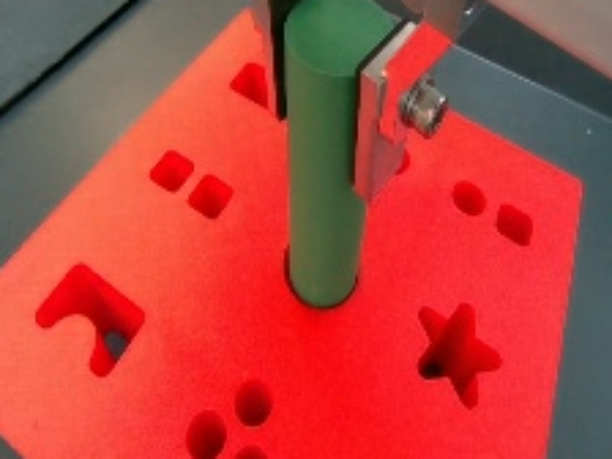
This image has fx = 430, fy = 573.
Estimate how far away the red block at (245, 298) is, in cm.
19.0
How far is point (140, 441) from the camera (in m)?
0.156
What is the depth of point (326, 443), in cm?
16.2
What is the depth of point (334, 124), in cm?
12.6
